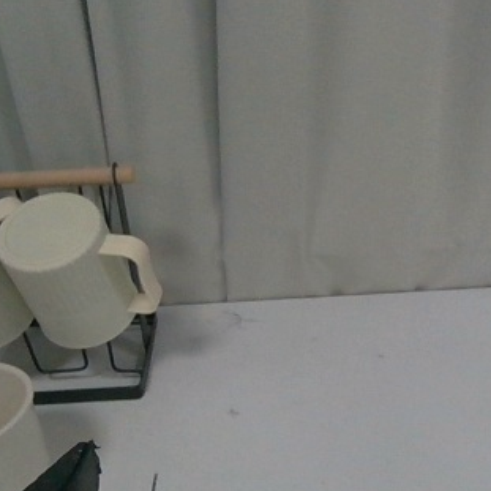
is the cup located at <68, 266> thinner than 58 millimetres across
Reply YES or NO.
NO
